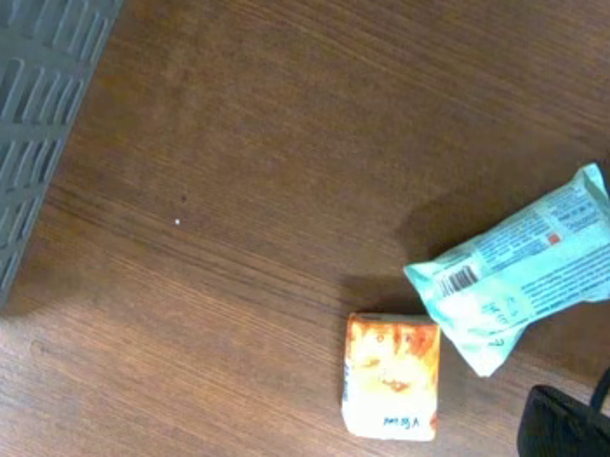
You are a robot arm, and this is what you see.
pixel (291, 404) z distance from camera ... 38 centimetres
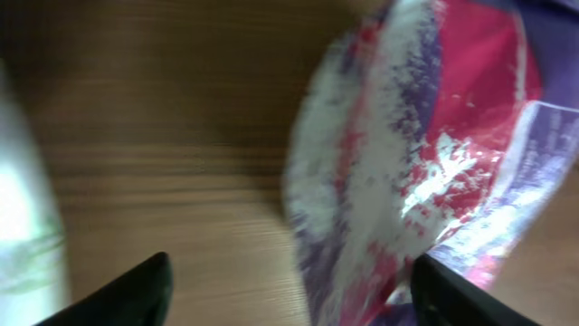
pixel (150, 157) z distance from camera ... 17 centimetres
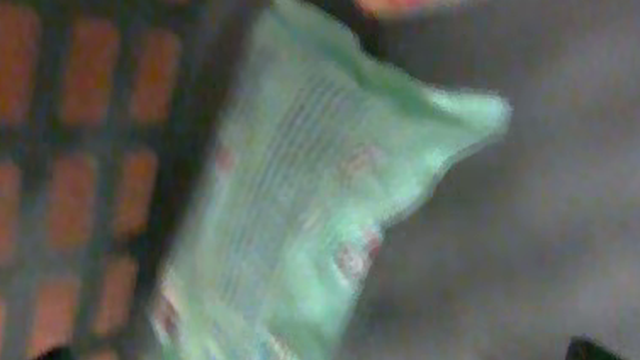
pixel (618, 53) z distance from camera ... 14 centimetres
